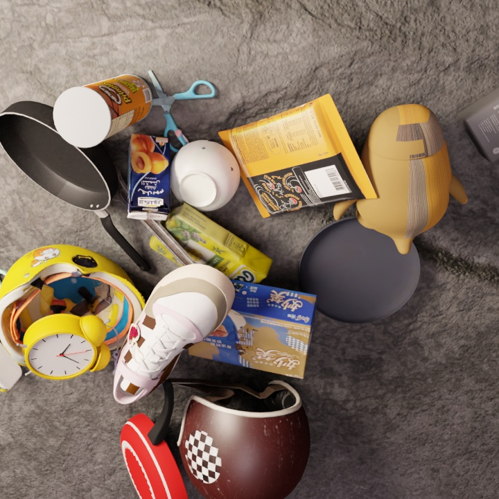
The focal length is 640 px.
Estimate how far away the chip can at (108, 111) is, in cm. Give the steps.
Edges: (53, 123), (152, 99)
Real span across the view ≈ 14.2 cm
Span in the image = √((152 - 53)² + (123 - 99)²) = 102 px
Distance from the camera = focal length × real span / span in the image = 640 × 14.2 / 102 = 89.1 cm
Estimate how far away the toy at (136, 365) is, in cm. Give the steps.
Edges: (114, 371), (167, 371)
Real span across the view ≈ 9.7 cm
Span in the image = 167 - 114 = 53 px
Distance from the camera = focal length × real span / span in the image = 640 × 9.7 / 53 = 117.1 cm
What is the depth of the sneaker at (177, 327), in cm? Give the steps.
Edges: (112, 395), (229, 279)
Real span across the view ≈ 24.9 cm
Span in the image = √((229 - 112)² + (395 - 279)²) = 165 px
Distance from the camera = focal length × real span / span in the image = 640 × 24.9 / 165 = 96.6 cm
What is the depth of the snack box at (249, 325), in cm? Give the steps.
Edges: (188, 349), (304, 373)
Real span across the view ≈ 19.4 cm
Span in the image = √((304 - 188)² + (373 - 349)²) = 118 px
Distance from the camera = focal length × real span / span in the image = 640 × 19.4 / 118 = 105.2 cm
